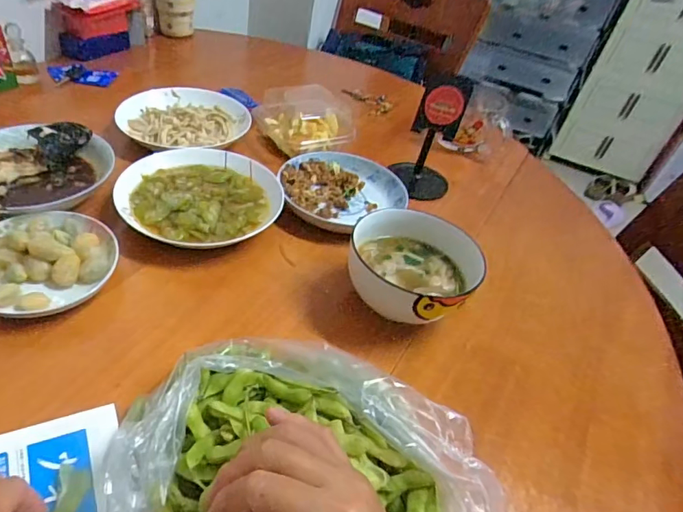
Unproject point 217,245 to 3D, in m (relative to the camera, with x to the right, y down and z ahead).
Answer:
(-0.148, -0.012, 0.532)

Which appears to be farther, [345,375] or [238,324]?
[238,324]

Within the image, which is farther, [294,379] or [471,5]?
[471,5]

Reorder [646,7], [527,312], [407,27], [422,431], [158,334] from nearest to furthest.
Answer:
[422,431], [158,334], [527,312], [407,27], [646,7]

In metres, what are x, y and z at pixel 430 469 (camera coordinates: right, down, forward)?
(0.062, 0.155, 0.348)

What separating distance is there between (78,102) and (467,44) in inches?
36.43

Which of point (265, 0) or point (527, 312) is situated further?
point (265, 0)

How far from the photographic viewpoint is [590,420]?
0.48 m

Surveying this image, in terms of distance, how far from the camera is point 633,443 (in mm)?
466

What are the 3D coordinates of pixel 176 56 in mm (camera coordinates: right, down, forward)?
(-404, -481, 1099)

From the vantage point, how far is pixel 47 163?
1.858 ft

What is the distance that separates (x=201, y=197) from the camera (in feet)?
1.92

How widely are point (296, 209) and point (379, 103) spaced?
17.36 inches

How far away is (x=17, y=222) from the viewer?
48.0 cm

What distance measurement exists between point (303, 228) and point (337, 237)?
0.05 meters

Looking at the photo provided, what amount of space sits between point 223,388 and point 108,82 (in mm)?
759

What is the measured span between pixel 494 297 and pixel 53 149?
1.941ft

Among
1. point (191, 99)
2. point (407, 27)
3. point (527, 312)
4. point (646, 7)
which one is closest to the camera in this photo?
point (527, 312)

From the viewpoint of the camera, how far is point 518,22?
251.9 centimetres

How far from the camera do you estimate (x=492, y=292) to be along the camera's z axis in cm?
60.4

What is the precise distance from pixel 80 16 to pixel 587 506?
109.5 cm

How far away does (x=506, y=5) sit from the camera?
100.51 inches

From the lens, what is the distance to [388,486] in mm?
339
